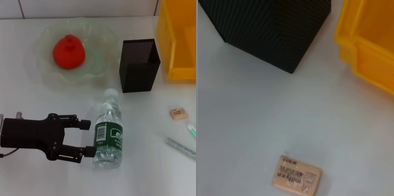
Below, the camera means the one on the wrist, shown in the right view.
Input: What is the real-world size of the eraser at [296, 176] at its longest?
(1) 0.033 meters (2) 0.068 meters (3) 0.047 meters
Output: (1) 0.033 meters
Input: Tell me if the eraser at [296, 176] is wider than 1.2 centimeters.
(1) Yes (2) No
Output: (1) Yes
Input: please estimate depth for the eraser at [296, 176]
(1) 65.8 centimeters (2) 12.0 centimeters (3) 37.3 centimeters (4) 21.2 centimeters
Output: (4) 21.2 centimeters
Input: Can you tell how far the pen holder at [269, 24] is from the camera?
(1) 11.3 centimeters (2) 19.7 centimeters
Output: (2) 19.7 centimeters
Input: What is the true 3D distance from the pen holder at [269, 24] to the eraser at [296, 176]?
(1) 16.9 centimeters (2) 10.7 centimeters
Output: (2) 10.7 centimeters
